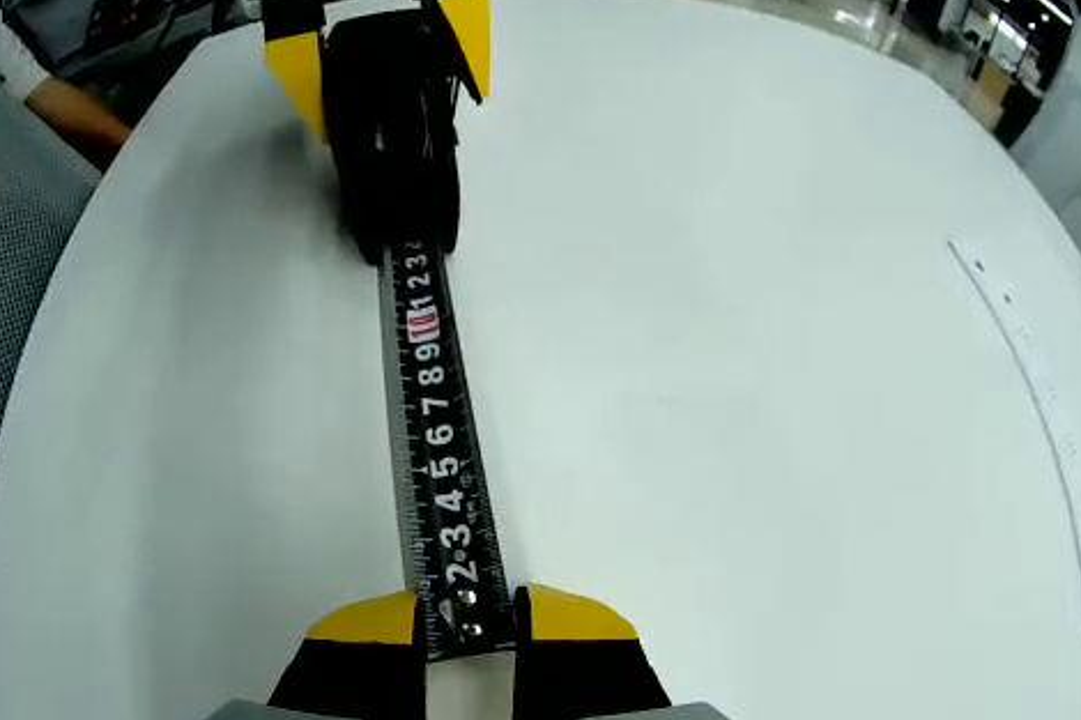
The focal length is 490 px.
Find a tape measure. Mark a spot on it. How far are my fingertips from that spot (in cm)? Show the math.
Where the fingertips would meet: pixel (489, 572), depth ≈ 12.5 cm
Tape measure: pixel (447, 518), depth ≈ 12.2 cm
Ahead = object depth - fingertip depth = 12.2 - 12.5 = -0.3 cm
Right of the fingertips ≈ -1.1 cm
Down from the fingertips ≈ -1.8 cm
Total distance = √(ahead² + right² + down²) = √((-0.3)² + (-1.1)² + (-1.8)²) = 2.1 cm
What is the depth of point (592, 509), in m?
0.14
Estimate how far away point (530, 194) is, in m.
0.20
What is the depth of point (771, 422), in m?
0.15
